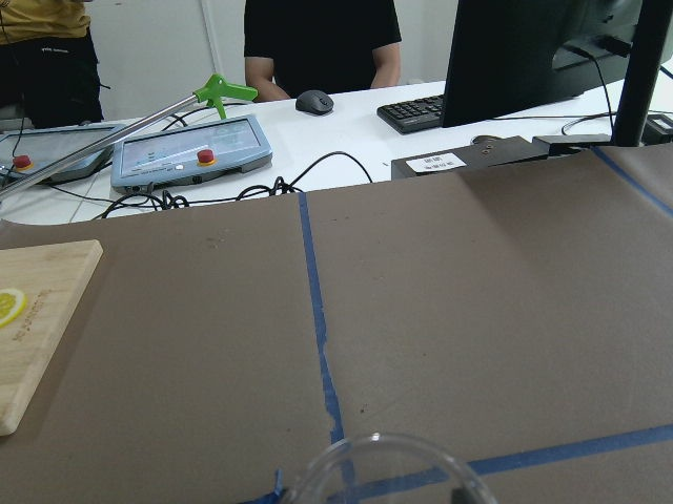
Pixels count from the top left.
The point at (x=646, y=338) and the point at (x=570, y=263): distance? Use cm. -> ~10.5 cm
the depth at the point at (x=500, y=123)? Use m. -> The point at (x=500, y=123) sits about 1.022 m away.
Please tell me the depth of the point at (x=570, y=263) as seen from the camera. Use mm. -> The depth is 477 mm.
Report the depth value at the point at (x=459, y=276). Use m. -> About 0.472 m.
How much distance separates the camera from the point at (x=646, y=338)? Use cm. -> The depth is 39.2 cm.
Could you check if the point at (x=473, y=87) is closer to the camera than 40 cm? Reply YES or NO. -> NO
